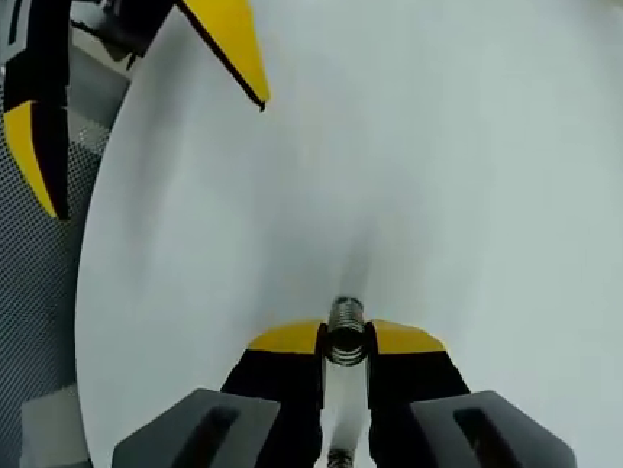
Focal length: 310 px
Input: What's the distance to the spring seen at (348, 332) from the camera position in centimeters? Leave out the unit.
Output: 11.2
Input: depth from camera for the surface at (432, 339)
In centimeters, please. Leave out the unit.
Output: 8.9
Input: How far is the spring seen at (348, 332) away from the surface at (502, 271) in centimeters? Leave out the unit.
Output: 10.9
